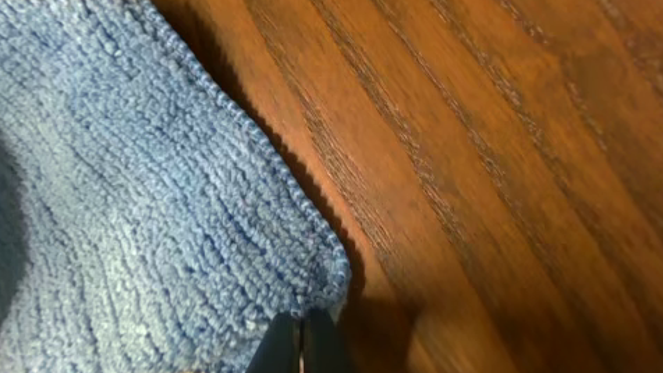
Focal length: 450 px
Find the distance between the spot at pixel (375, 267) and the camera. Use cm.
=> 10.0 cm.
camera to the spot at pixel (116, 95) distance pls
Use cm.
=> 11.1 cm.
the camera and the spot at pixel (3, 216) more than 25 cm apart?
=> No.
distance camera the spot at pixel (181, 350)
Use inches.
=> 4.1 in.
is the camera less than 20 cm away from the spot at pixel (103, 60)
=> Yes.
